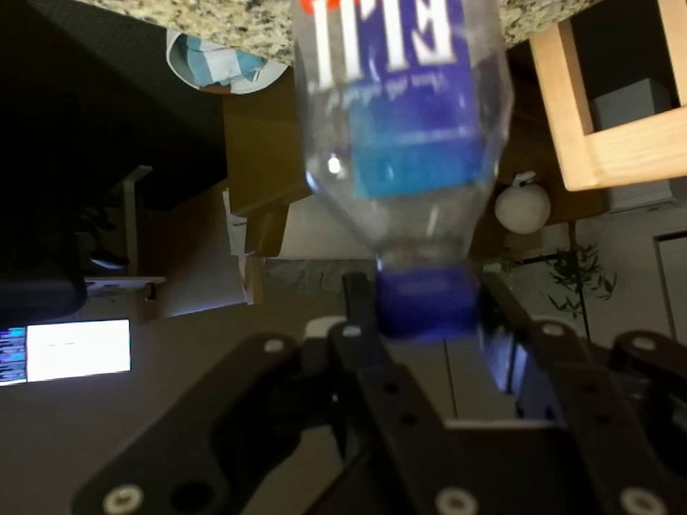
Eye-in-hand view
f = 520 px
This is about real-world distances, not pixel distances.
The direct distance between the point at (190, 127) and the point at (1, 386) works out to 1.72 m.
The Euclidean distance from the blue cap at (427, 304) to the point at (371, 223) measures 0.03 m.
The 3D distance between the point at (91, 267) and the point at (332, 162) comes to 3.14 m.
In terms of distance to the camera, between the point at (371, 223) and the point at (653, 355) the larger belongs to the point at (371, 223).
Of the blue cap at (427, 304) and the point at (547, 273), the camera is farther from the point at (547, 273).
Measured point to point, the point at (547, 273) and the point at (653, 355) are 3.36 m apart.
